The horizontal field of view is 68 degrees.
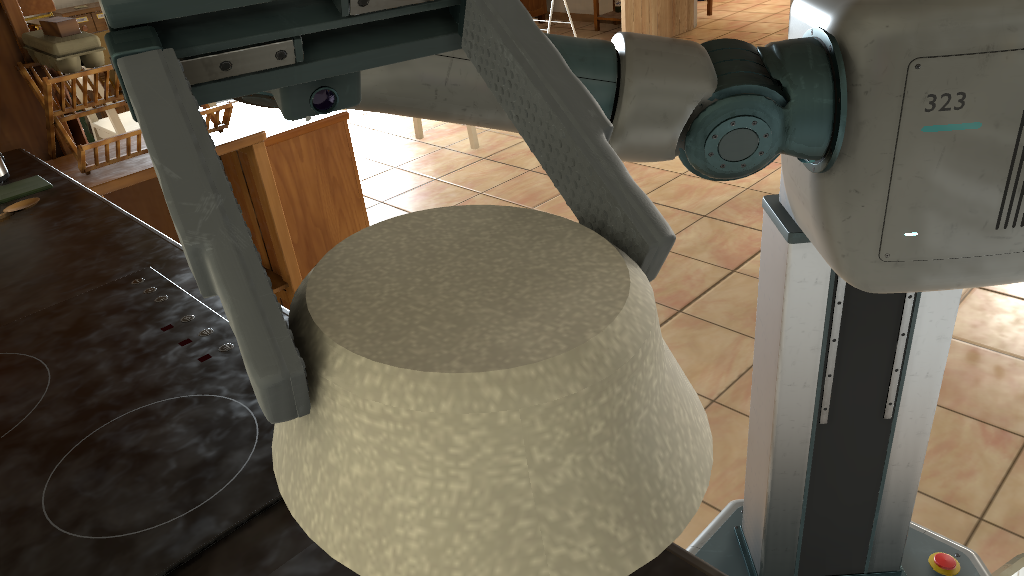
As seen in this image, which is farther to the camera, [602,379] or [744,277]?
[744,277]

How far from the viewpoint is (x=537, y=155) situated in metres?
0.256

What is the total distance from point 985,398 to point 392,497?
7.431ft

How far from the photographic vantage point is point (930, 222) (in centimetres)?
73.4

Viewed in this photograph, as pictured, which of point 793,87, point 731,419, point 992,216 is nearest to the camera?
point 793,87

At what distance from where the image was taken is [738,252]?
285.4cm

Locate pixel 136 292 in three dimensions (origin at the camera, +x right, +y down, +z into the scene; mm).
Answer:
(-527, 6, 1058)

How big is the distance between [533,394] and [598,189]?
0.279 ft

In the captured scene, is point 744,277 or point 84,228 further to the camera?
point 744,277

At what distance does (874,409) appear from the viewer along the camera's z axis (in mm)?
1093

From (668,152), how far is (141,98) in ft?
1.821

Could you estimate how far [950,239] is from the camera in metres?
0.741

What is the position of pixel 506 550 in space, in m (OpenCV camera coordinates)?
(-0.001, 0.059, 0.168)

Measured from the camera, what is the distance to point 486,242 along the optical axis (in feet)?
0.737

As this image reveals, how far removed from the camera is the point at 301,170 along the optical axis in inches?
95.23

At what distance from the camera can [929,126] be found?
687 millimetres

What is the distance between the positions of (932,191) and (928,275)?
0.094 m

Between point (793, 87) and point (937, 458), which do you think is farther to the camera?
point (937, 458)

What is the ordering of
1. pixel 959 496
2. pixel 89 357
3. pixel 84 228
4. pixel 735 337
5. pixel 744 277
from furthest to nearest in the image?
1. pixel 744 277
2. pixel 735 337
3. pixel 959 496
4. pixel 84 228
5. pixel 89 357

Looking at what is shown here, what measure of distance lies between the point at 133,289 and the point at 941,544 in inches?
54.70

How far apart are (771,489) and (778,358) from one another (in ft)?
0.813

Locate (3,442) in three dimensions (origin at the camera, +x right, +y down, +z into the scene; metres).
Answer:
(-0.531, 0.161, 0.787)

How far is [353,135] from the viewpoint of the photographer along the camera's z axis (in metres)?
4.644
